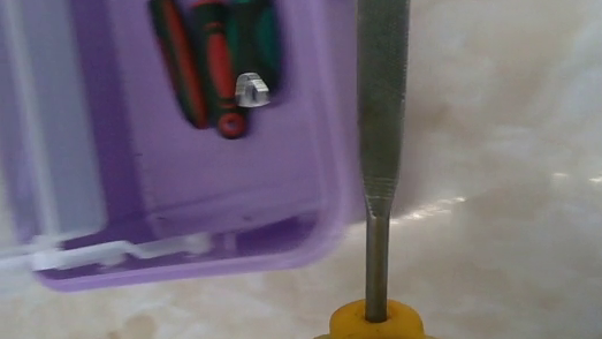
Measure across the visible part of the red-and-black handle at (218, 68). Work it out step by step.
Physical span ≈ 1.4 cm
Edge pixels: (205, 71), (233, 66)
Apparent span = √((233 - 205)² + (71 - 66)²) = 28 px
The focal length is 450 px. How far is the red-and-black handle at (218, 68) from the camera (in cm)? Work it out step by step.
Distance from the camera = focal length · physical span / apparent span = 450 · 1.4 / 28 = 22.5 cm
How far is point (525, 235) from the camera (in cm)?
19.9
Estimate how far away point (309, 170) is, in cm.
22.6
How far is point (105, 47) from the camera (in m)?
0.246
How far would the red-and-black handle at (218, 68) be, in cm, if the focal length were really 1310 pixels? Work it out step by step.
Distance from the camera = focal length · physical span / apparent span = 1310 · 1.4 / 28 = 65.5 cm
